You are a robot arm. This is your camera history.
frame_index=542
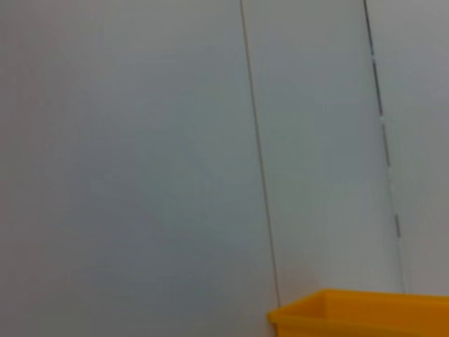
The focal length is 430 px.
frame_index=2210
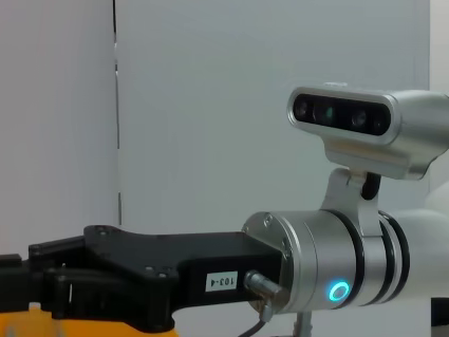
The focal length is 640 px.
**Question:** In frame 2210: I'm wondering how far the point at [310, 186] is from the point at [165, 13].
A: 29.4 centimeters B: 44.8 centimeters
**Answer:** A

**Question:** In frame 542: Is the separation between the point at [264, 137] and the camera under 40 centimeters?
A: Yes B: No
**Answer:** B

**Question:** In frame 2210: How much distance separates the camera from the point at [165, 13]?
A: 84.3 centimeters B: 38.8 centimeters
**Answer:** A

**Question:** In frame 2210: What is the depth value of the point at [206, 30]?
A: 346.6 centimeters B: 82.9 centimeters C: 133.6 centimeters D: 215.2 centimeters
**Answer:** B

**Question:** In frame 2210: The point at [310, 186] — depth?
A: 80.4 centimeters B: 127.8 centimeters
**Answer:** A

